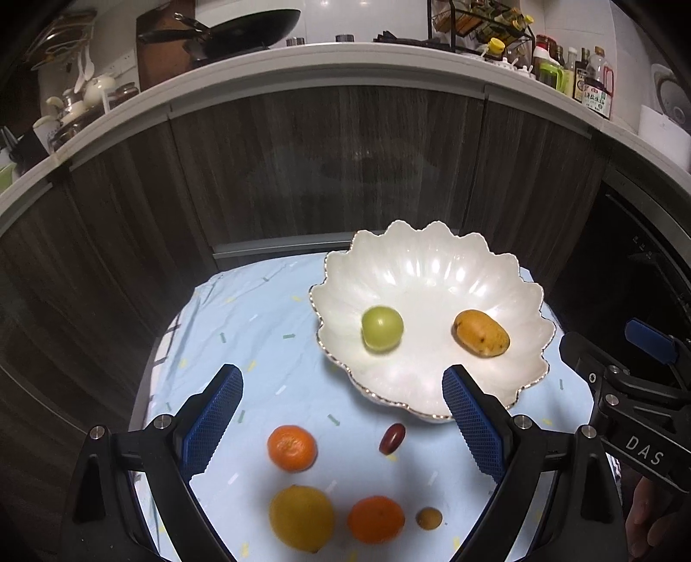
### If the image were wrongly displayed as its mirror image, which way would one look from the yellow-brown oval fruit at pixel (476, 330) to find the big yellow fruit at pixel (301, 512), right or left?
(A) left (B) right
(B)

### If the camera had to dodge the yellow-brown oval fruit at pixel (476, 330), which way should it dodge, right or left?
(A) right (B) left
(B)

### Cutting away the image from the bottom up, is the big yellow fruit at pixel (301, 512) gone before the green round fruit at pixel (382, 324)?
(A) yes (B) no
(A)

